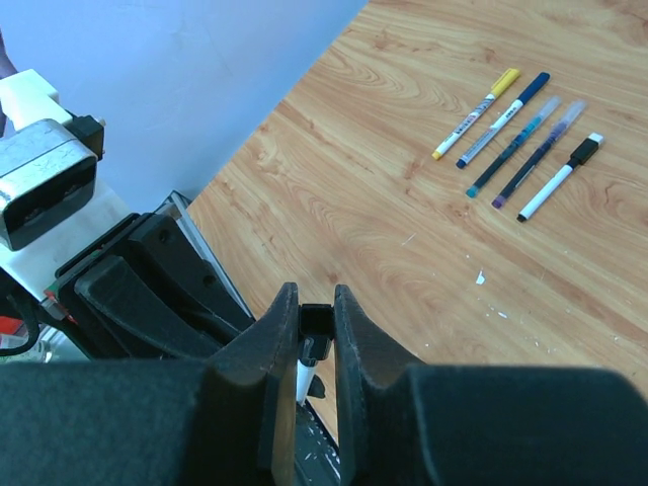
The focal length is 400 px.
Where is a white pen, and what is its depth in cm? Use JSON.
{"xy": [592, 142], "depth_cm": 38.5}
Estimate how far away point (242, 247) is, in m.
0.600
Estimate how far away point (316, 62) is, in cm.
69.7
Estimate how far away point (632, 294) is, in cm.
32.8
